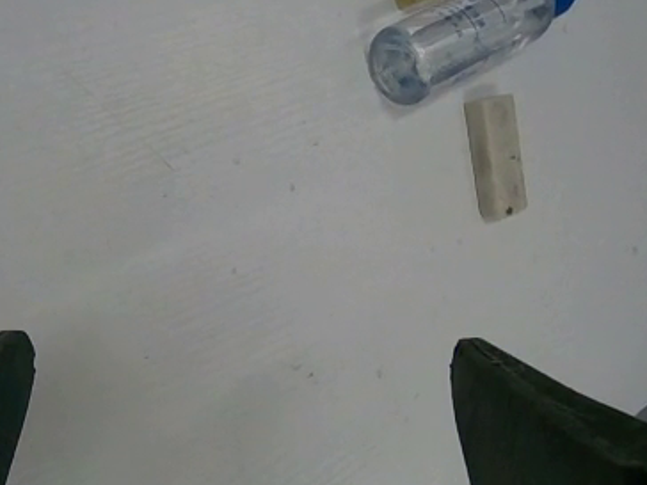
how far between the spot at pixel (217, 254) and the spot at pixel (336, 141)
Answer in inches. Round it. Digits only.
3

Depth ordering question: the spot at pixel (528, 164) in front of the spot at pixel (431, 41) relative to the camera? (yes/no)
no

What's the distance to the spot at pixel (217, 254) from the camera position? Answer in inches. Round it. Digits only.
10

